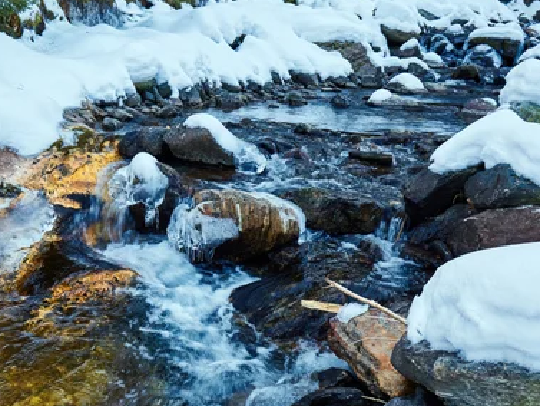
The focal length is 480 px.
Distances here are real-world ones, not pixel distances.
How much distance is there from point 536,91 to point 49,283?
7.92 meters

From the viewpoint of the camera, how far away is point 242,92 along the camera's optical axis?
503 inches

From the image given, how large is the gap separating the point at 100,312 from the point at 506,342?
10.8 feet

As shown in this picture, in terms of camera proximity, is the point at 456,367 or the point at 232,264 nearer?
the point at 456,367

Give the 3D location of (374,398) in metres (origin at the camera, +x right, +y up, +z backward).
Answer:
(0.66, -1.24, -3.11)

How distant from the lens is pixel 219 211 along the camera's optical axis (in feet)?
17.1

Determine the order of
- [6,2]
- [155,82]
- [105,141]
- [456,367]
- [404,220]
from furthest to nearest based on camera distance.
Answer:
1. [155,82]
2. [6,2]
3. [105,141]
4. [404,220]
5. [456,367]

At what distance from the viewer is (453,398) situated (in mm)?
2502

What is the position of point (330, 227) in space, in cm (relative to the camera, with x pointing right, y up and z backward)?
(72, -30, -589)

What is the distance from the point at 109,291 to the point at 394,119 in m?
8.81

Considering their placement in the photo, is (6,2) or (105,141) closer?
(105,141)

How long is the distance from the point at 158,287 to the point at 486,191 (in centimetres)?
354

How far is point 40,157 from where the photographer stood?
604cm

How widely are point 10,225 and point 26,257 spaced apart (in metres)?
0.51

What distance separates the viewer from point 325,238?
5771mm

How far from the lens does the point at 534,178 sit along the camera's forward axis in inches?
195

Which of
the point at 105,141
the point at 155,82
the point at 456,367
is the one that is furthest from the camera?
the point at 155,82

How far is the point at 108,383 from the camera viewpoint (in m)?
3.38

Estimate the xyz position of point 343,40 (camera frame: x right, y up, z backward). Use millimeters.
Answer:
(2587, 5821, -17322)

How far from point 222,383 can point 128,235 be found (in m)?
2.62

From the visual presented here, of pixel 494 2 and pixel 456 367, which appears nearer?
pixel 456 367

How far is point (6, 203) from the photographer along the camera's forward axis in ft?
16.7

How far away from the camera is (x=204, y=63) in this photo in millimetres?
12069
